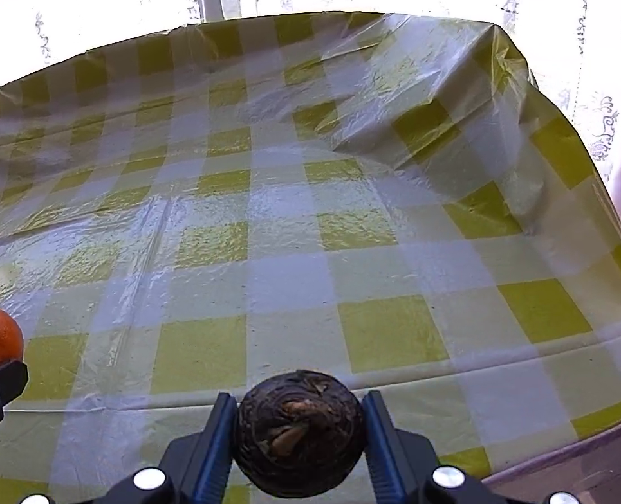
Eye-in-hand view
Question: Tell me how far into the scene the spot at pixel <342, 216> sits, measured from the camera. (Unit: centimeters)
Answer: Approx. 33.3 cm.

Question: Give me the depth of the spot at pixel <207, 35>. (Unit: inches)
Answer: Approx. 22.0 in.

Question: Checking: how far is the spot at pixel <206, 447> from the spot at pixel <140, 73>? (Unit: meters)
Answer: Approx. 0.635 m.

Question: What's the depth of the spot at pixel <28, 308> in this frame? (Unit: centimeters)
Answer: Approx. 26.5 cm.

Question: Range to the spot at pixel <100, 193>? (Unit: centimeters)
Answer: Approx. 42.2 cm.

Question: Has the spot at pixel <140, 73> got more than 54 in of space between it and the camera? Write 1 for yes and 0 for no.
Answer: 0

